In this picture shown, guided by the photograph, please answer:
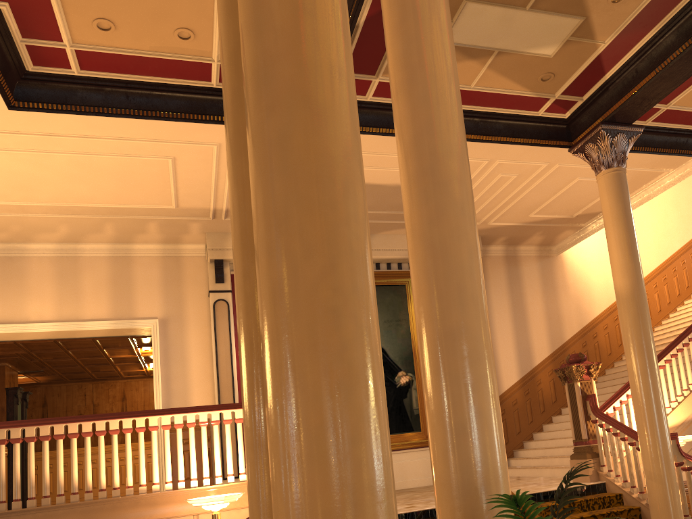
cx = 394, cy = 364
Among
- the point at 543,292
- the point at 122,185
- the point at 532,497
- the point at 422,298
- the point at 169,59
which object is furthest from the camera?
the point at 543,292

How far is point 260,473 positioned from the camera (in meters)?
2.32

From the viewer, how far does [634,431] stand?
7277 mm

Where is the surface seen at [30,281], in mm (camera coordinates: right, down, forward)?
(-5998, -1368, 9716)

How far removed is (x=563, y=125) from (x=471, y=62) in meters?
1.95

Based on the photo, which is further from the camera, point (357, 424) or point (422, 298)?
point (422, 298)

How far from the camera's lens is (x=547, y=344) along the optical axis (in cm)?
1264

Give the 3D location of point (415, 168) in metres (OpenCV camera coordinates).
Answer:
(0.10, -0.93, 2.80)

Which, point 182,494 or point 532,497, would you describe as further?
point 532,497

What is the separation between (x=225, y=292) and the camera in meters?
10.3

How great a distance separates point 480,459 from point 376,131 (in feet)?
17.5

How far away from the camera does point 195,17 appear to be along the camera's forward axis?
17.0ft

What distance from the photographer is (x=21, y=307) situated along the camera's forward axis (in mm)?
9607

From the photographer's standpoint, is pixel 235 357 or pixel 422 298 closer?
pixel 422 298

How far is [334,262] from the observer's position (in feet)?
5.33

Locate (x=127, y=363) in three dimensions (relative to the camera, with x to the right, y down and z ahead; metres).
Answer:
(-5.80, -0.02, 12.86)

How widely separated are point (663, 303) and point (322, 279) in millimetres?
13890

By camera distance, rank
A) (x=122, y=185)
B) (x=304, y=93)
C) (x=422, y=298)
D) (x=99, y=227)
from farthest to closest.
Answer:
(x=99, y=227) > (x=122, y=185) > (x=422, y=298) > (x=304, y=93)

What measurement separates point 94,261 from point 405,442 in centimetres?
636

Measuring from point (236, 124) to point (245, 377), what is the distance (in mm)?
1101

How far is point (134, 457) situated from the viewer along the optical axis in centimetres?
1461

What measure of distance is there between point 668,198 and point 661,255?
1.57 metres

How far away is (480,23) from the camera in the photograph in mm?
5644
